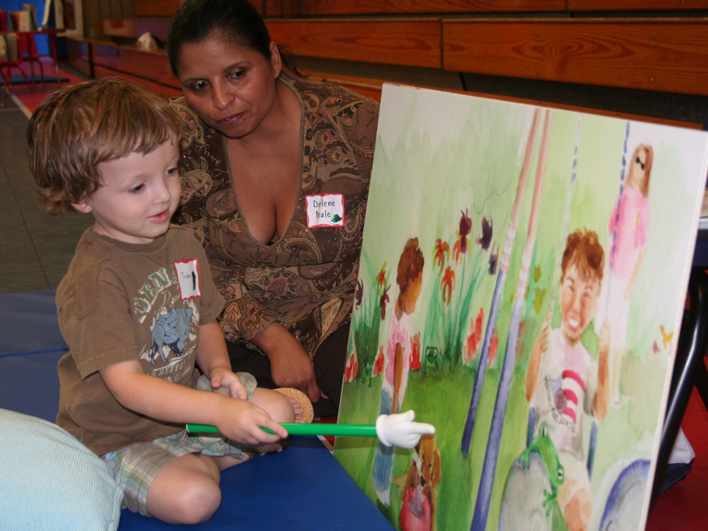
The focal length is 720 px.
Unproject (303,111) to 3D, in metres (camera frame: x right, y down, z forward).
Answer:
(-0.12, -0.38, 1.78)

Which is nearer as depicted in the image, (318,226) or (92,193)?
(92,193)

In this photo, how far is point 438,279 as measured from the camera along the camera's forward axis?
3.68ft

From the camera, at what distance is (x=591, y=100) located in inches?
108

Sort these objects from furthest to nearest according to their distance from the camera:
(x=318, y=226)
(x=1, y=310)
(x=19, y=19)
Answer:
(x=19, y=19) > (x=1, y=310) > (x=318, y=226)

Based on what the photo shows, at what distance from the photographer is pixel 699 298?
100 cm

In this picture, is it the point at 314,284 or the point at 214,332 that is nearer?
the point at 214,332

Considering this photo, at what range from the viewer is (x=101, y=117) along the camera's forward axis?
3.87 feet

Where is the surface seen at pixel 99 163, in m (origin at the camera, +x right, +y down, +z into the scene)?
(-0.41, -0.17, 1.17)

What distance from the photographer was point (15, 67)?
1313cm

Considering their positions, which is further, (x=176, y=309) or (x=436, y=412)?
(x=176, y=309)

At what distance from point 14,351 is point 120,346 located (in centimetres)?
108

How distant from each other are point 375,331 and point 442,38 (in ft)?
8.17

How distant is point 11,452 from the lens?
3.97 feet

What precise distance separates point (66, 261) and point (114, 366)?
249 centimetres

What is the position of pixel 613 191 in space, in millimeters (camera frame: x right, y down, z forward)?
(274, -79, 763)

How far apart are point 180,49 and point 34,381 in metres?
0.95

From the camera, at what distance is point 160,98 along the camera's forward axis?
4.32 feet

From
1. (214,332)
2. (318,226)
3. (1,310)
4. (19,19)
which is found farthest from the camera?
(19,19)

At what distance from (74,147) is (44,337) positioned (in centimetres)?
120

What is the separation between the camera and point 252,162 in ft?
5.86

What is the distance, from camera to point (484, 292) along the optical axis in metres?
0.99

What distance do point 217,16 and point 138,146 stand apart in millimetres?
474
